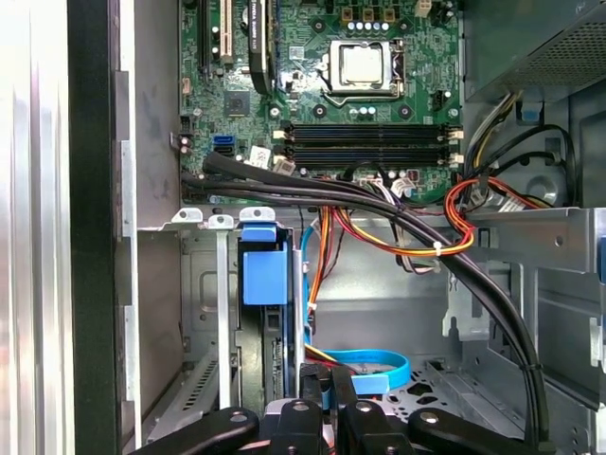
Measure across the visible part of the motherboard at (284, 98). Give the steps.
Actual size ≈ 24.2 cm
Edge pixels: (181, 96), (459, 102)
Size in pixels = √((459 − 181)² + (102 − 96)²) = 278 px
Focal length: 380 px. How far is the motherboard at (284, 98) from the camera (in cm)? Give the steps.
Distance = focal length × actual size / size in pixels = 380 × 24.2 / 278 = 33.1 cm
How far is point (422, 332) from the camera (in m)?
0.344
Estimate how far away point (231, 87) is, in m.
0.320
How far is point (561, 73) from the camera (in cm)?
27.7
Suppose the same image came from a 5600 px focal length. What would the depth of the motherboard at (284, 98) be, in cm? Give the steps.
Distance = focal length × actual size / size in pixels = 5600 × 24.2 / 278 = 487.5 cm
